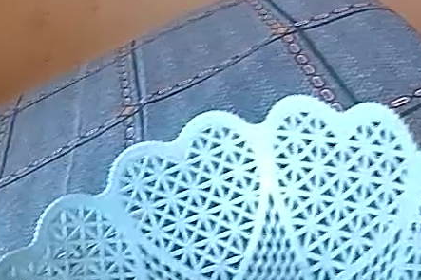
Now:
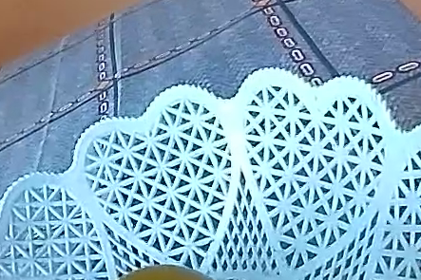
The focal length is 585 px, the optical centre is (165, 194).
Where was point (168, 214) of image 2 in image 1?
[200, 234]
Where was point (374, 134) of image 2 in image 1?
[397, 156]
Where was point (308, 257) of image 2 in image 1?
[334, 273]
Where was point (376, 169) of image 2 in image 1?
[399, 189]
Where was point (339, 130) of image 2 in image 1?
[363, 153]
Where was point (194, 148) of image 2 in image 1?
[224, 171]
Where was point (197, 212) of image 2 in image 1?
[227, 231]
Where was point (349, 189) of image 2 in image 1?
[373, 208]
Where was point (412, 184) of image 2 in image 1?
out of view
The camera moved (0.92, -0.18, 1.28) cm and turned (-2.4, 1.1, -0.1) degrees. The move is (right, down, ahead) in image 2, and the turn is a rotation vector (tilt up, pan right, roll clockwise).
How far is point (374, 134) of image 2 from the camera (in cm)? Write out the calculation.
Same point in image 1: (397, 156)
Lens distortion: too large to triangulate
Estimated depth: about 18.4 cm
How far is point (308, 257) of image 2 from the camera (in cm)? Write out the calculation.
Same point in image 1: (334, 273)
Lens distortion: too large to triangulate
Estimated depth: about 21.4 cm
